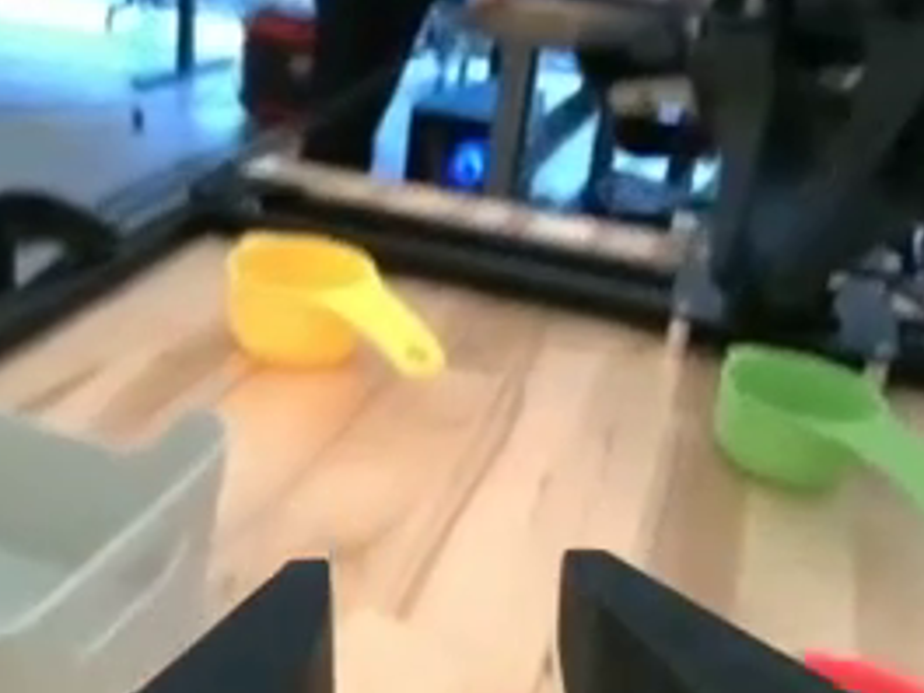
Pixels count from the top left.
is the yellow cup over 5 cm wide -> yep
